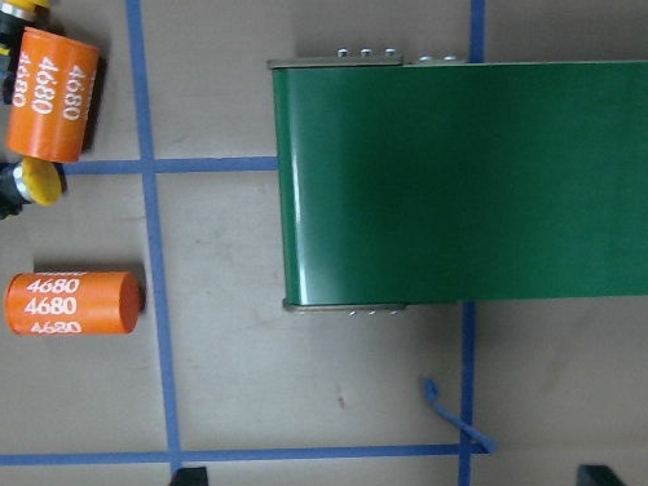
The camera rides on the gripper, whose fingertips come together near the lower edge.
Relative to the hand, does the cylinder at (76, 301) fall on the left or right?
Left

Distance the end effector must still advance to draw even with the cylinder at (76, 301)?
261 mm

